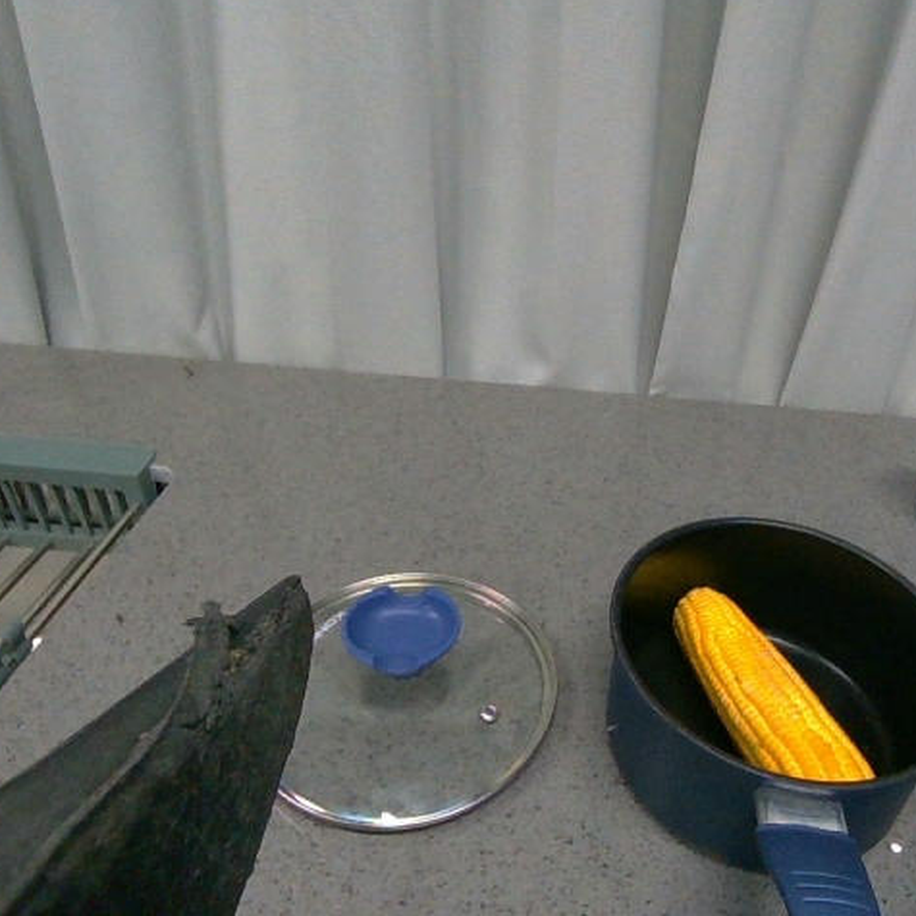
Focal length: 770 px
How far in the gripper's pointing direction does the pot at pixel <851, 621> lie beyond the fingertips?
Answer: The pot at pixel <851, 621>: 25.0 centimeters.
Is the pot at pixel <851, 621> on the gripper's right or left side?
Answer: Right, no doubt.
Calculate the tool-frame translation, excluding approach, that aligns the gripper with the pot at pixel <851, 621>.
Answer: Move the gripper 15.6 centimeters to the right and 22.5 centimeters down.
